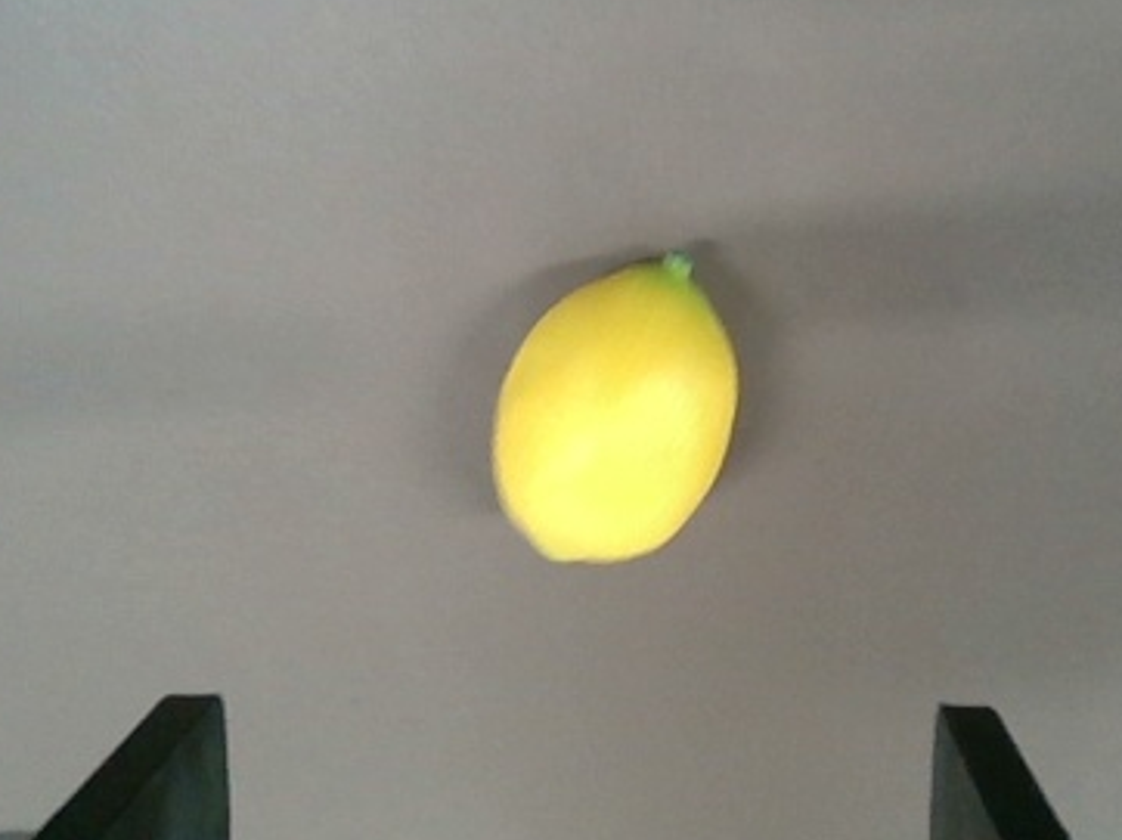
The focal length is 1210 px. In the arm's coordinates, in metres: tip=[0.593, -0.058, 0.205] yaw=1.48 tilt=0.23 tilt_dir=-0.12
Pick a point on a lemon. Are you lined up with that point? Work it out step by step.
Lemon: at (618, 404)
Where the gripper would land: (618, 373)
Gap right in the image ≈ 0.000 m
Gap up in the image ≈ -0.007 m
Image right, in the arm's axes = (cos(yaw), sin(yaw)) = (cos(1.48), sin(1.48)) = (0.091, 0.996)
Image up, in the arm's axes = (-sin(yaw), cos(yaw)) = (-0.996, 0.091)
Move = gap right · image right + gap up · image up = 0.000 · (0.091, 0.996) + (-0.007) · (-0.996, 0.091) = (0.007, -0.001) m
Target = tip + move = (0.593, -0.058) + (0.007, -0.001) = (0.600, -0.059) m
Length of the move = √(0.007² + (-0.001)²) = 0.007 m
Lined up (within 0.02 m)? 0.007 < 0.02, so yes
